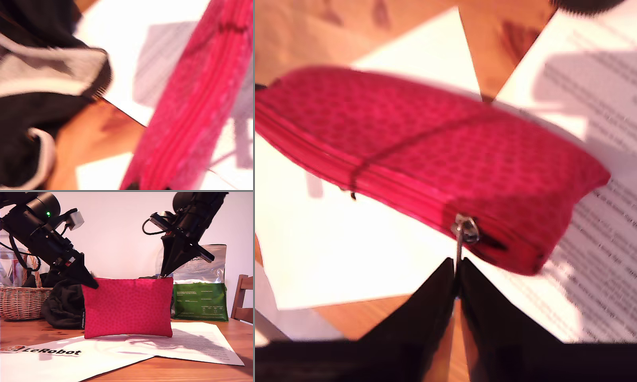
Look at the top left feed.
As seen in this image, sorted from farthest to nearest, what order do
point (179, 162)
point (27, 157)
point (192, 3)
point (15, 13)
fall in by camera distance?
point (192, 3) → point (15, 13) → point (27, 157) → point (179, 162)

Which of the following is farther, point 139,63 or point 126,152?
point 139,63

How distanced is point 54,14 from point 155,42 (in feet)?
0.35

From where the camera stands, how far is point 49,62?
0.33 meters

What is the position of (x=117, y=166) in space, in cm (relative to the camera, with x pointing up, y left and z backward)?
(-6.1, 0.8, -26.4)

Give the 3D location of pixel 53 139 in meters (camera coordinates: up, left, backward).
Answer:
(-0.040, 0.066, -0.281)

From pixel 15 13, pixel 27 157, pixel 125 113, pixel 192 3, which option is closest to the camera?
pixel 27 157

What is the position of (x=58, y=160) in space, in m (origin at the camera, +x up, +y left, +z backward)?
(-0.058, 0.061, -0.277)

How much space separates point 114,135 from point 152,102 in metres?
0.05

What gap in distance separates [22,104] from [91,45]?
10.0cm

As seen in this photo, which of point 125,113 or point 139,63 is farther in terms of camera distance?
point 139,63

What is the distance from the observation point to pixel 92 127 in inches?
11.44

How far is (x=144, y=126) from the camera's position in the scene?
282 mm

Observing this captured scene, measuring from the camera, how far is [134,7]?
377 millimetres

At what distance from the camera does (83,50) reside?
1.044 feet

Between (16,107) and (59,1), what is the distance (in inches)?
4.41

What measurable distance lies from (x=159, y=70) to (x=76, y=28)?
0.12 metres

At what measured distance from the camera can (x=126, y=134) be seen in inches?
11.02

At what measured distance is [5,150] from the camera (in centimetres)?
25.6

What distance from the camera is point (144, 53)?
33.3cm

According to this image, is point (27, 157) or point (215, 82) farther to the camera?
point (27, 157)

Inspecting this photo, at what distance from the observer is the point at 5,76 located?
0.33 metres

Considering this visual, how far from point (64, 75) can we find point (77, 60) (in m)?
0.02
